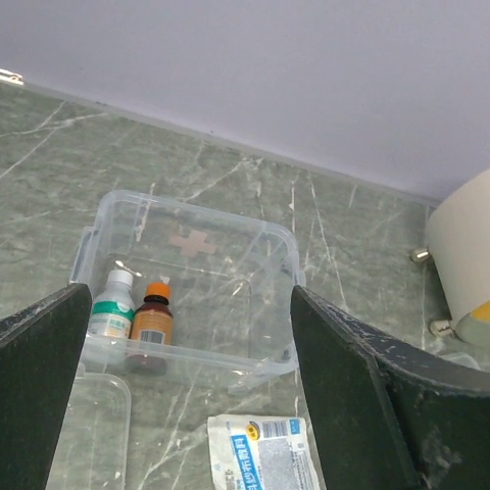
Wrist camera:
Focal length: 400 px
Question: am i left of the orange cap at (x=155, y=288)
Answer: no

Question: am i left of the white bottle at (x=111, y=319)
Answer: no

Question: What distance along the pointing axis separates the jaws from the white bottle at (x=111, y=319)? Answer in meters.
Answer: Along the tool axis, the white bottle at (x=111, y=319) sits beyond the tool tip by 0.13 meters.

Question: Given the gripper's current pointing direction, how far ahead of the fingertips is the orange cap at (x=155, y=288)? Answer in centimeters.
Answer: The approach-axis offset between the TCP and the orange cap at (x=155, y=288) is 18 centimeters.

